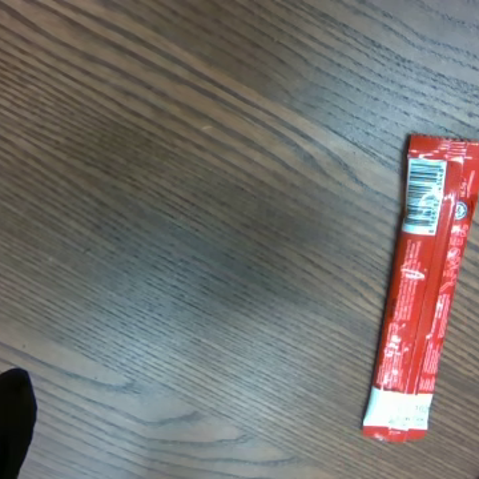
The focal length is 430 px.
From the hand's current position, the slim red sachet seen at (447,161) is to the right.
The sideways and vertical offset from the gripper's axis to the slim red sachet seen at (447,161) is 8.4 centimeters right and 2.1 centimeters up.
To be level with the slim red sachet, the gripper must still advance 11.3 centimeters.
